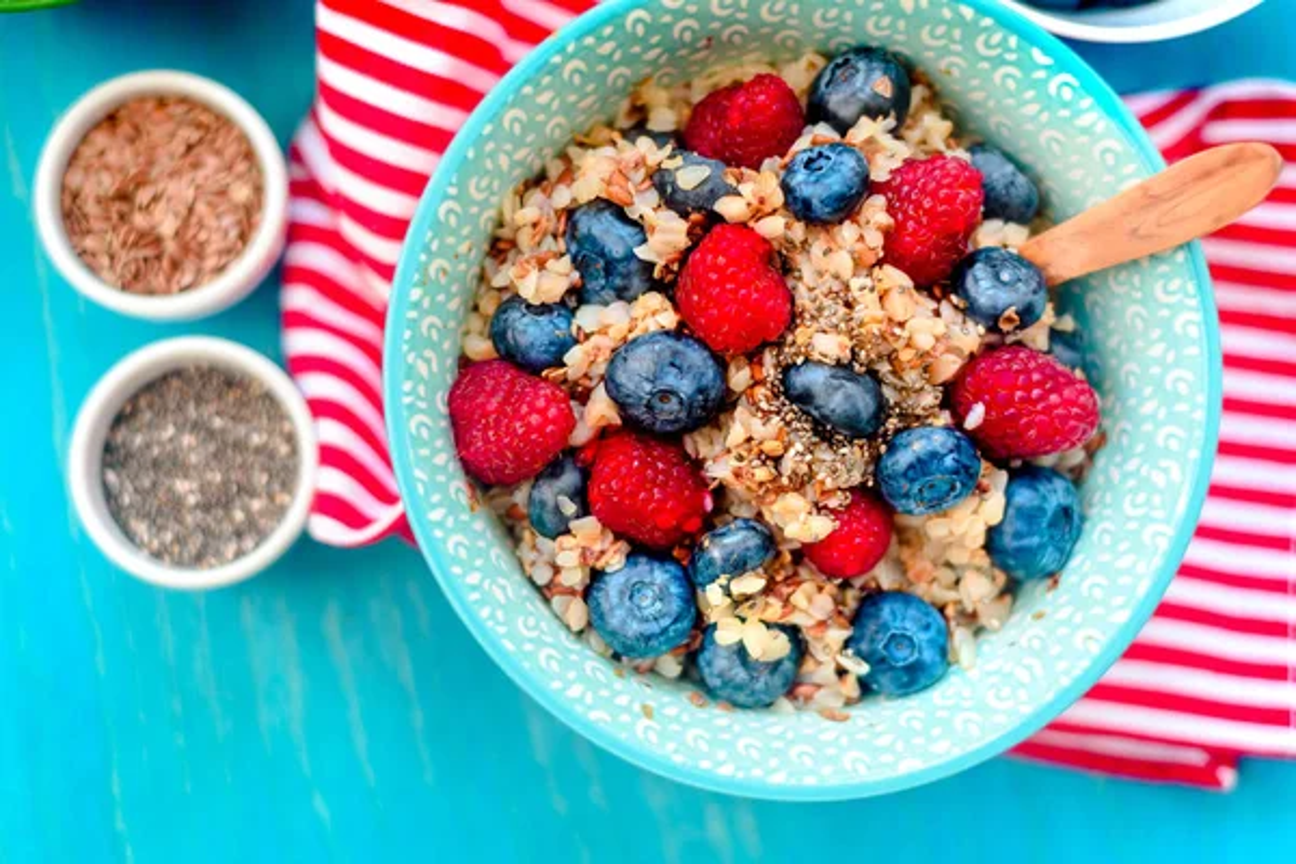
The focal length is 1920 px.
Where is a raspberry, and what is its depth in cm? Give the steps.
Location: (1024, 405)
Opposite edges: (955, 389), (1096, 420)
Span in pixels = √((1096 - 955)² + (420 - 389)²) = 144 px
True span ≈ 2.2 cm
Depth = focal length · true span / span in pixels = 1920 · 2.2 / 144 = 29.3 cm
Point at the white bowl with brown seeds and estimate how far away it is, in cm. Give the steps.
Location: (163, 197)
Opposite edges: (46, 143), (281, 251)
Span in pixels = √((281 - 46)² + (251 - 143)²) = 259 px
True span ≈ 4.7 cm
Depth = focal length · true span / span in pixels = 1920 · 4.7 / 259 = 34.8 cm
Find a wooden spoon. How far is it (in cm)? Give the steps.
Location: (1158, 212)
Opposite edges: (1035, 264), (1281, 158)
Span in pixels = √((1281 - 1035)² + (264 - 158)²) = 268 px
True span ≈ 4.0 cm
Depth = focal length · true span / span in pixels = 1920 · 4.0 / 268 = 28.7 cm
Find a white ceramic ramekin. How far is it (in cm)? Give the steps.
Location: (236, 268)
Opposite edges: (59, 122), (266, 273)
Span in pixels = √((266 - 59)² + (273 - 122)²) = 256 px
True span ≈ 4.6 cm
Depth = focal length · true span / span in pixels = 1920 · 4.6 / 256 = 34.5 cm
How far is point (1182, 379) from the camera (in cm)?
30.0
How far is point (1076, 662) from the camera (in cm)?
30.2
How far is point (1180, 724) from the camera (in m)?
0.353
